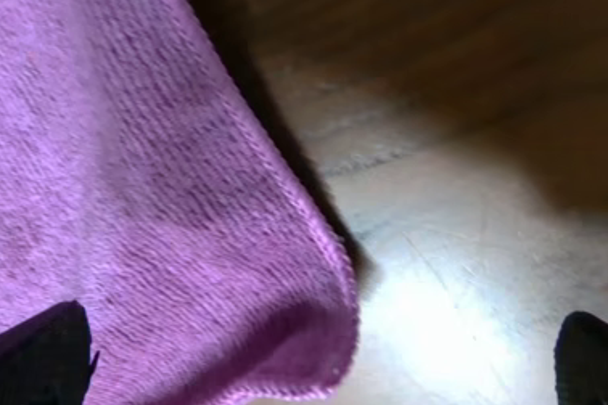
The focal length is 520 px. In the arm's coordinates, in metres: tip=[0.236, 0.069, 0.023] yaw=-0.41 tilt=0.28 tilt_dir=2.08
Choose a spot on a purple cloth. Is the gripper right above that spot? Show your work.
Purple cloth: pixel (47, 167)
Where the gripper would land: (349, 272)
Error right in the image ≈ -0.086 m
Error up in the image ≈ 0.018 m
Image right, in the arm's axes = (cos(yaw), sin(yaw)) = (cos(-0.41), sin(-0.41)) = (0.917, -0.399)
Image up, in the arm's axes = (-sin(yaw), cos(yaw)) = (0.399, 0.917)
Move = error right * image right + error up * image up = -0.086 * (0.917, -0.399) + 0.018 * (0.399, 0.917) = (-0.072, 0.051) m
Goal = tip + move = (0.236, 0.069) + (-0.072, 0.051) = (0.164, 0.120) m
Length of the move = sqrt((-0.072)^2 + 0.051^2) = 0.088 m
Lined up (within 0.02 m)? 0.088 >= 0.02, so no
